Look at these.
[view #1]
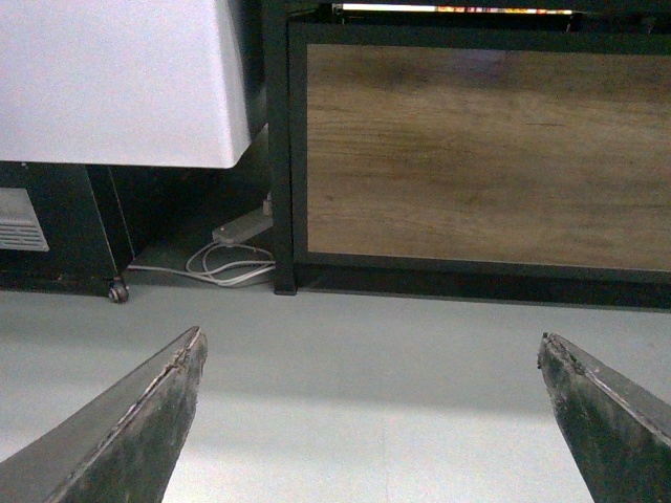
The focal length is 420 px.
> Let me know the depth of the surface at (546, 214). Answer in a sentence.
The range from the camera to the surface at (546, 214) is 80.5 centimeters.
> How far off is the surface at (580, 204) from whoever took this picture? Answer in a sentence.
In this image, the depth of the surface at (580, 204) is roughly 79.2 centimeters.
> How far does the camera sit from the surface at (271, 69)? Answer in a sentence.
The distance from the camera to the surface at (271, 69) is 69.4 centimeters.
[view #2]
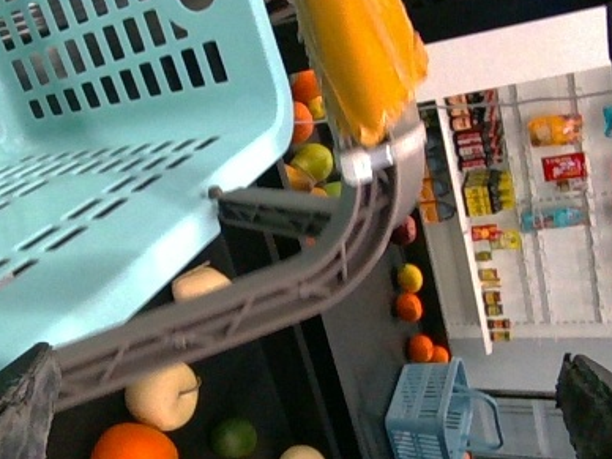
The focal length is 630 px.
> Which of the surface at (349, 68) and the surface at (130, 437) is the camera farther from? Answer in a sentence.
Comparing how far the surface at (349, 68) and the surface at (130, 437) are from the camera, the farther is the surface at (130, 437).
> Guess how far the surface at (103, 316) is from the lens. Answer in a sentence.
In this image, the depth of the surface at (103, 316) is roughly 19.7 centimeters.
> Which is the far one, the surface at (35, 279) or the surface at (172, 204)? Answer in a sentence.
Between the surface at (35, 279) and the surface at (172, 204), the object deeper in the scene is the surface at (172, 204).
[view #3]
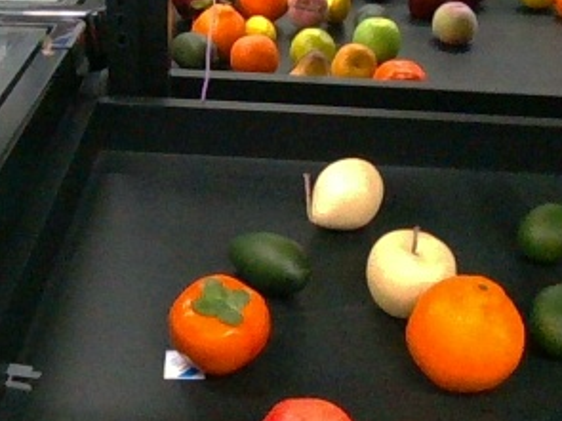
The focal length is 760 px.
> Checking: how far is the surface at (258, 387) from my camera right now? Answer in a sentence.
In camera coordinates, the surface at (258, 387) has a depth of 66.5 centimeters.
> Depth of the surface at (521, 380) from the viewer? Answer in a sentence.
The photo places the surface at (521, 380) at a depth of 70.5 centimeters.
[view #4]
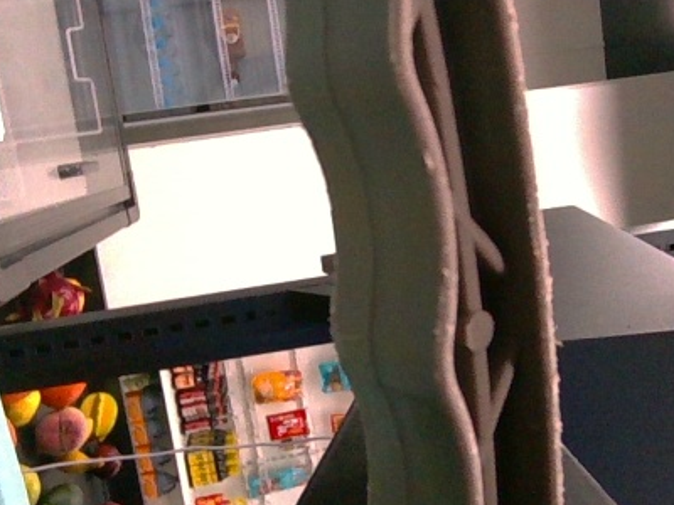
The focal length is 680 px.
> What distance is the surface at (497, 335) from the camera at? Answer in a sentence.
Looking through the camera, the surface at (497, 335) is about 6.7 centimeters away.
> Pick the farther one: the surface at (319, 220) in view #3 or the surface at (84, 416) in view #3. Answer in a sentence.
Between the surface at (84, 416) in view #3 and the surface at (319, 220) in view #3, the one that lies farther from the camera is the surface at (319, 220) in view #3.
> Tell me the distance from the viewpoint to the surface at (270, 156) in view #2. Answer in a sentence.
The distance between the camera and the surface at (270, 156) in view #2 comes out to 33.7 centimeters.
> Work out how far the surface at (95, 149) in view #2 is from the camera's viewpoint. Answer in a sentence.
The surface at (95, 149) in view #2 appears at a camera distance of 38.2 centimeters.
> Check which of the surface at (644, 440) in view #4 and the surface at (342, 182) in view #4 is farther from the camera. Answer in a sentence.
Of the surface at (644, 440) in view #4 and the surface at (342, 182) in view #4, the more distant from the viewpoint is the surface at (644, 440) in view #4.
